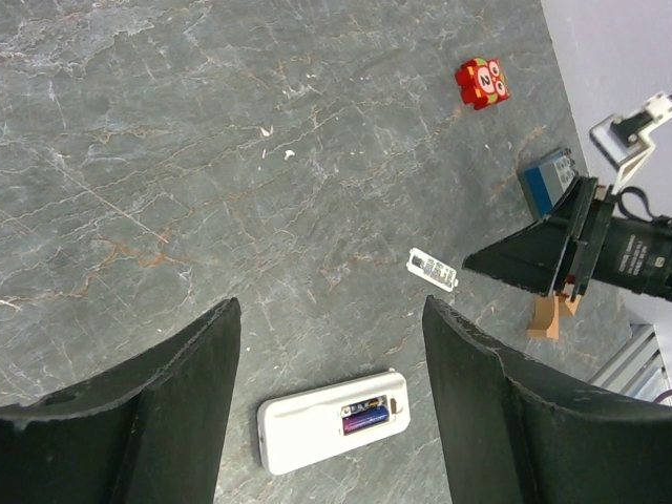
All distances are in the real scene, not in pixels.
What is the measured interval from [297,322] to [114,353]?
128 millimetres

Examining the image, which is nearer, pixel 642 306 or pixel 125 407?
pixel 125 407

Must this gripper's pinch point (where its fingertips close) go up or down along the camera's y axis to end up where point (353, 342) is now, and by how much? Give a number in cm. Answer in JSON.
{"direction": "down", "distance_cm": 5.5}

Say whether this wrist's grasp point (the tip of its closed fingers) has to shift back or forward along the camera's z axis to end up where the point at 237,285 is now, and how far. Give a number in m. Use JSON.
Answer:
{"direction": "forward", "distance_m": 0.175}

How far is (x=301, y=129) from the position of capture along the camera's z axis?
0.375m

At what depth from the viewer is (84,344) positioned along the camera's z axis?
0.865ft

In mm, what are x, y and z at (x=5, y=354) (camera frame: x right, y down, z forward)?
(-178, 55, 242)

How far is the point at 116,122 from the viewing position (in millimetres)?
291

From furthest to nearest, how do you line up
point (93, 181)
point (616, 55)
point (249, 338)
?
point (616, 55) > point (249, 338) > point (93, 181)

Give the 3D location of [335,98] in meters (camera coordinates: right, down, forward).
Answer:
(-0.001, -0.136, 0.399)

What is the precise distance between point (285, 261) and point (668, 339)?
0.682 meters

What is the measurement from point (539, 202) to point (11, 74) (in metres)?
0.521

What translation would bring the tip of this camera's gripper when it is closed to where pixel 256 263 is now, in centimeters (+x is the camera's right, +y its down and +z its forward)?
(-5.7, -1.2, 18.5)

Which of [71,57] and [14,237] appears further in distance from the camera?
[71,57]

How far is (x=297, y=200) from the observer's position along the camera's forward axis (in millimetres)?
362

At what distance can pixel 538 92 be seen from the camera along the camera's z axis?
60.9cm

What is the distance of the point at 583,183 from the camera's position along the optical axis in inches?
13.75

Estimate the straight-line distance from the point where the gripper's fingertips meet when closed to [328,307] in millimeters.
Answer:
218

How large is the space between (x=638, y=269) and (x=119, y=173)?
0.374 meters

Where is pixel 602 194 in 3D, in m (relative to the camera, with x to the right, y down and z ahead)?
(0.205, -0.044, 0.345)

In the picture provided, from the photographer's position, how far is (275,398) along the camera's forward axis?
0.329 metres

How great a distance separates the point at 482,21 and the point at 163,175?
452 millimetres

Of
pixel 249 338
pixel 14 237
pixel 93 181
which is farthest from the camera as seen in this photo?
pixel 249 338

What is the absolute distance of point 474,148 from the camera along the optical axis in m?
0.508

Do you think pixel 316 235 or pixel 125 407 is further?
pixel 316 235

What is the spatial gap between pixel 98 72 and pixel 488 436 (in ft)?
1.018

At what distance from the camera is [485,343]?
0.336 feet
